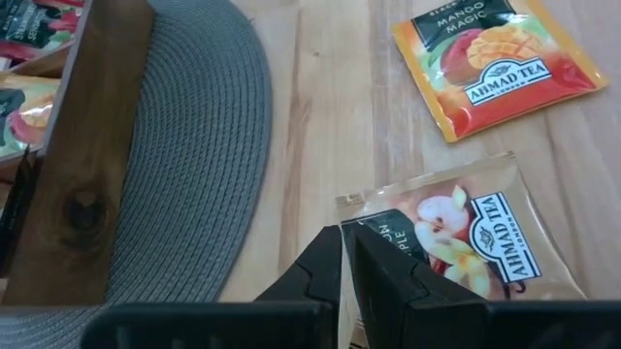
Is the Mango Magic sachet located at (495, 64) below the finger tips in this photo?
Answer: No.
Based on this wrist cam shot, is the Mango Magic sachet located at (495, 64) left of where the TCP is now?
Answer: no
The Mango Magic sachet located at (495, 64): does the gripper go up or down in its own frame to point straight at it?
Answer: Go up.
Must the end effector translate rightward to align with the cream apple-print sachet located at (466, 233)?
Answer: yes
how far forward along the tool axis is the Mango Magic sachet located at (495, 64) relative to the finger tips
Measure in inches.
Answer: About 1.9 inches, forward only.
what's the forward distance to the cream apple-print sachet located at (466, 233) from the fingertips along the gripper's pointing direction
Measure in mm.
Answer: Still 9 millimeters.
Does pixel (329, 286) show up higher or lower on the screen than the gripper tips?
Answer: Pixel (329, 286) is lower in the image.
